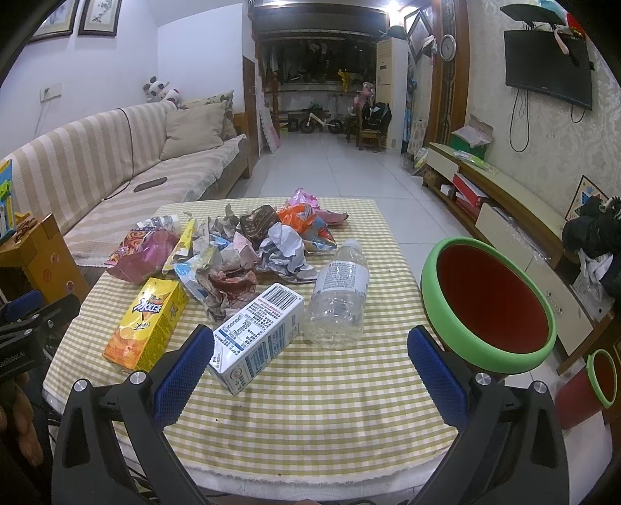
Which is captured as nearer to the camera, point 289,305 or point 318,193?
point 289,305

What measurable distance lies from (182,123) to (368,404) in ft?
6.010

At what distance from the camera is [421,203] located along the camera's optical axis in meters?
1.592

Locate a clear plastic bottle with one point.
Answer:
[340, 291]

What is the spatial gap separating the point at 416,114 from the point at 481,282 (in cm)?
294.0

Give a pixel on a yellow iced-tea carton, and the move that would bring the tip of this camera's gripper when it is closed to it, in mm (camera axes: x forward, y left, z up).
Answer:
[146,324], offset (83, 183, -33)

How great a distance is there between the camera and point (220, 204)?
1.661 ft

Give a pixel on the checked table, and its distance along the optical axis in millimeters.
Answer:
(330, 408), 187 millimeters

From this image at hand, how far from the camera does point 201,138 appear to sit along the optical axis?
131.6 cm

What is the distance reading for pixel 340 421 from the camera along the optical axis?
177 millimetres

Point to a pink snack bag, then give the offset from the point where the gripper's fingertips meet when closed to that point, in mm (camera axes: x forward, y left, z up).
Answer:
(142, 256), offset (132, 226, 43)

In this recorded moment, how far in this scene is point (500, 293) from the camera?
34.2cm

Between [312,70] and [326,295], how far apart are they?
181.28 inches

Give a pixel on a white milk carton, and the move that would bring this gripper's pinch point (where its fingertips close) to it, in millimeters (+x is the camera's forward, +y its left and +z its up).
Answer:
(258, 336), offset (61, 45, -26)

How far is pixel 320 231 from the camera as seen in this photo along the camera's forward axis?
34.4cm

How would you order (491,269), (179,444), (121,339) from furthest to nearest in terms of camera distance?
(491,269) → (121,339) → (179,444)

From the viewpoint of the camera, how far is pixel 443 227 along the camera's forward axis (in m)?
1.333

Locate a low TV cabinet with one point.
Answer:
[505,210]

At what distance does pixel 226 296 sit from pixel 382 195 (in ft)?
5.411

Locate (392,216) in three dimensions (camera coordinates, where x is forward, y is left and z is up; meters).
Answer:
(1.416, -0.513, 0.285)

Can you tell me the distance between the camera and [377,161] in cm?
246.8

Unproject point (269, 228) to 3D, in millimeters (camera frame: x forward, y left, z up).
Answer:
(290, 51, 41)
